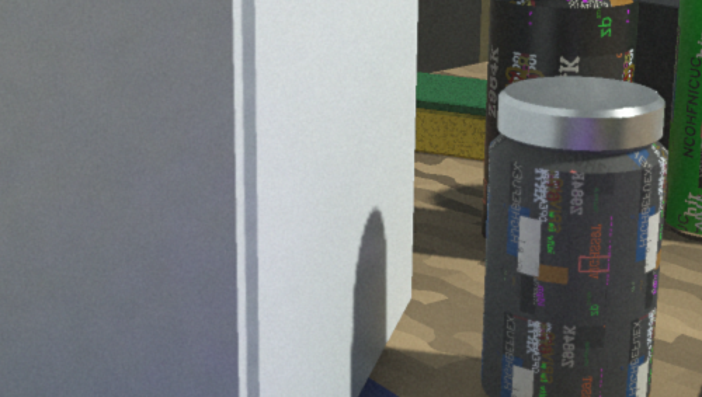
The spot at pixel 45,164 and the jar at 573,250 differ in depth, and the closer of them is the spot at pixel 45,164.
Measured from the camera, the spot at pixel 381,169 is 532mm away.
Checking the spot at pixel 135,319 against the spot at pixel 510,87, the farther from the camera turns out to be the spot at pixel 510,87.
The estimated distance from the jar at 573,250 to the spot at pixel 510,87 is 63mm.
